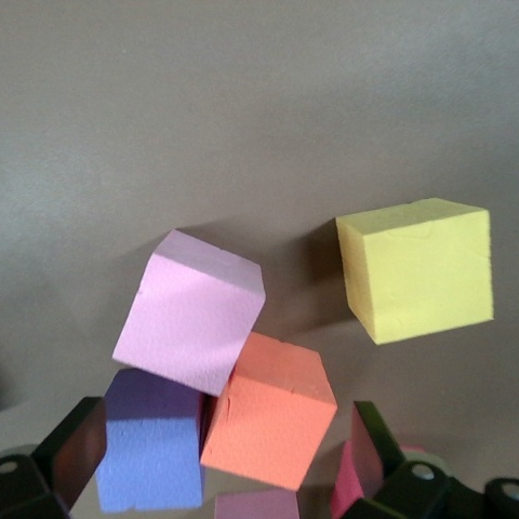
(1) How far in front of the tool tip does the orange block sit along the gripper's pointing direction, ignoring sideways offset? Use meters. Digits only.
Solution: 0.060
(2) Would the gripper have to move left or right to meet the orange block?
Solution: right
